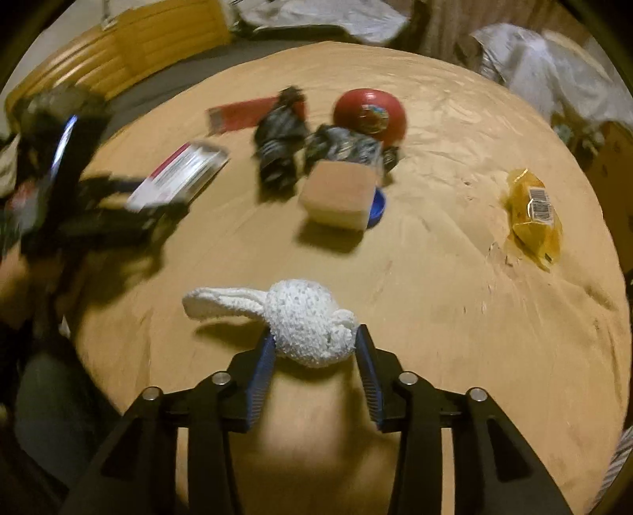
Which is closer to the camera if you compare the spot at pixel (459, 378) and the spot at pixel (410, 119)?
Pretty sure it's the spot at pixel (459, 378).
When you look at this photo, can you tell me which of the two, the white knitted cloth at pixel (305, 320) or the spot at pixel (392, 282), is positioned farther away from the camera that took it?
The spot at pixel (392, 282), by depth.
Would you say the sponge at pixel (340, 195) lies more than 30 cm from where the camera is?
no
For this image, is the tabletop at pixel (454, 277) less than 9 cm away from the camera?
no
